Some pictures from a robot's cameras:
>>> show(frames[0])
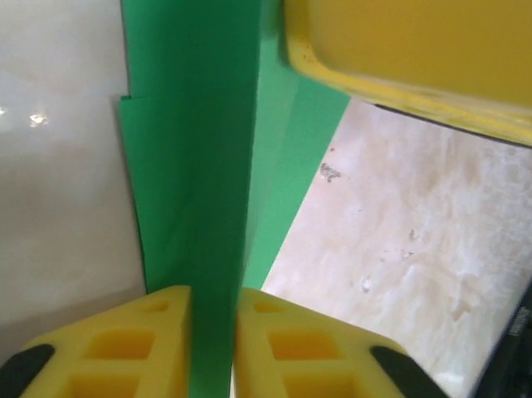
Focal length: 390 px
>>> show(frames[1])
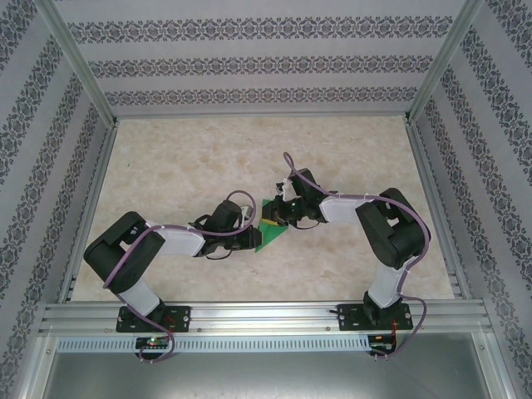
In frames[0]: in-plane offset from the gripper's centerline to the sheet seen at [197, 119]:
left by 3 millimetres, up by 43 millimetres
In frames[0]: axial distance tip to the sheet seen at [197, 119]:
10 millimetres
